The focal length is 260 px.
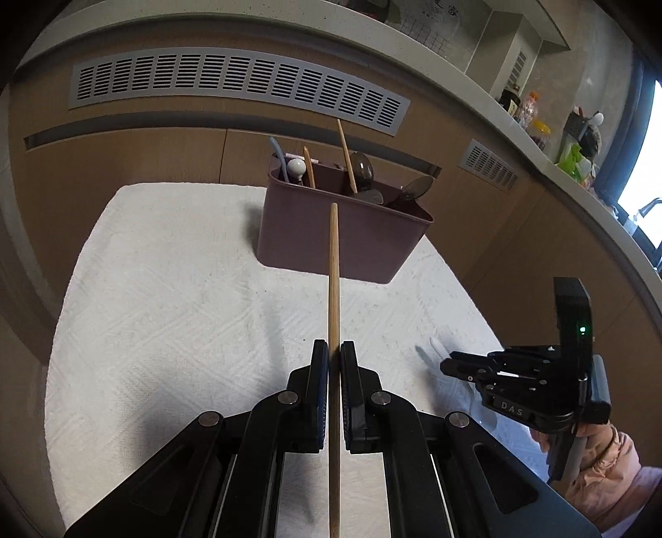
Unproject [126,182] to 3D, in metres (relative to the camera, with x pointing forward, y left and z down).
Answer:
(0.303, 0.348, -0.165)

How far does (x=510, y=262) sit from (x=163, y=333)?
0.915 m

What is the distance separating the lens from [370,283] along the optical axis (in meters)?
0.318

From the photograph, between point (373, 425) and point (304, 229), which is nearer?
point (373, 425)

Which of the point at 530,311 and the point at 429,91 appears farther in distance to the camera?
the point at 530,311

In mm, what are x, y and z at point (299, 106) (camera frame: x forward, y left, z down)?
(324, 49, -267)

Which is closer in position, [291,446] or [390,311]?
[291,446]

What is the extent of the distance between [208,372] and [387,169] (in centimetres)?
45.6

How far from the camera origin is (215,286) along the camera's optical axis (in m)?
0.234

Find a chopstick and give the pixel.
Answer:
(333,290)

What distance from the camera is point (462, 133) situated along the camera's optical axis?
0.428 meters

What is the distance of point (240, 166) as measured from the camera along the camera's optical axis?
1.217ft

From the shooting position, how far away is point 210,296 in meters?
0.224

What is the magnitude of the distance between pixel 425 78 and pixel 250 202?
0.367m

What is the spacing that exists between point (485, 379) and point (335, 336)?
0.159 meters

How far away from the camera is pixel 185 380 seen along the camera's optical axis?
0.162 m

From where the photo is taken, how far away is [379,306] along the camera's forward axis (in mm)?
295

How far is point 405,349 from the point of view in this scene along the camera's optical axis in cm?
26.0
